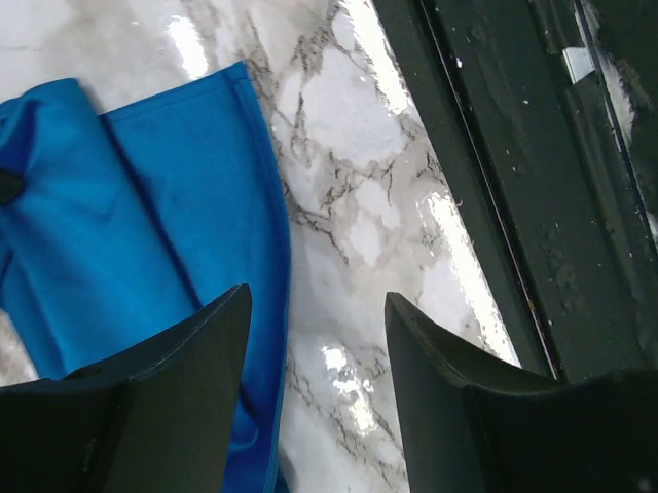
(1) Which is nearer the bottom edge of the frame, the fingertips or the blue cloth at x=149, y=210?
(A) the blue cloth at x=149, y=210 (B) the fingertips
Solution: (B) the fingertips
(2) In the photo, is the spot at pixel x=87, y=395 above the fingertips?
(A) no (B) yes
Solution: (A) no
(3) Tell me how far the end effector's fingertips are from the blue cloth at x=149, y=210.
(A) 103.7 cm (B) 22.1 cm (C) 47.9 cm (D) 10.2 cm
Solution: (D) 10.2 cm
